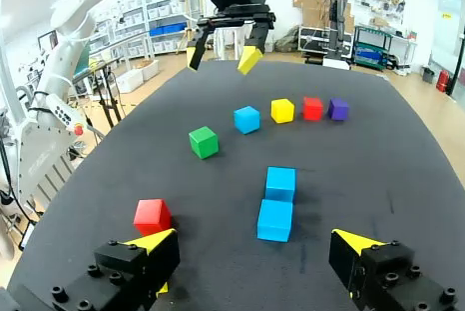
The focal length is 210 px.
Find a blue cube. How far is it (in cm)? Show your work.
Position in the image: (276, 213)
Edges: (259, 218), (292, 223)
Size in the image = √((292 − 259)² + (223 − 218)²) = 33 px
True size ≈ 3.0 cm
Depth = focal length × true size ÷ size in the image = 210 × 3.0 ÷ 33 = 19.1 cm
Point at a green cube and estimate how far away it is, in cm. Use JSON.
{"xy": [203, 138], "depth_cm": 27.8}
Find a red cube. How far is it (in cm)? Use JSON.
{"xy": [152, 220], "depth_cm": 17.8}
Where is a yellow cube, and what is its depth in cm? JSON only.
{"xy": [282, 110], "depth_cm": 35.0}
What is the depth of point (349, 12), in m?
2.888
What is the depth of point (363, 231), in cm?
20.3
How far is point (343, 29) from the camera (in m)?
2.048
